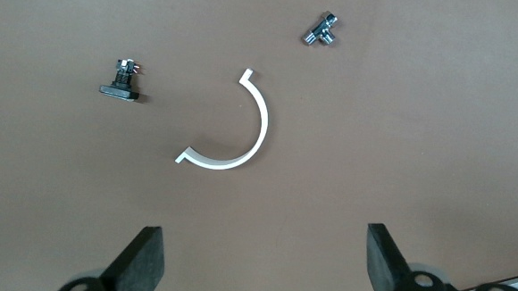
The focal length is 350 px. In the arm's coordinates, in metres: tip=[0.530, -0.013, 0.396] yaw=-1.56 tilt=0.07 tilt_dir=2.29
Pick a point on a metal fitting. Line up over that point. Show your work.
Metal fitting: pixel (321, 31)
Spot straight below the gripper: (295, 107)
Gap right in the image ≈ 0.042 m
Gap up in the image ≈ 0.119 m
Image right, in the arm's axes = (cos(yaw), sin(yaw)) = (cos(-1.56), sin(-1.56)) = (0.011, -1.000)
Image up, in the arm's axes = (-sin(yaw), cos(yaw)) = (1.000, 0.011)
Move = gap right × image right + gap up × image up = 0.042 × (0.011, -1.000) + 0.119 × (1.000, 0.011) = (0.119, -0.041) m
Target = tip + move = (0.530, -0.013) + (0.119, -0.041) = (0.649, -0.054) m
Length of the move = √(0.119² + (-0.041)²) = 0.126 m
Already lined up (within 0.02 m)? 0.126 ≥ 0.02, so no
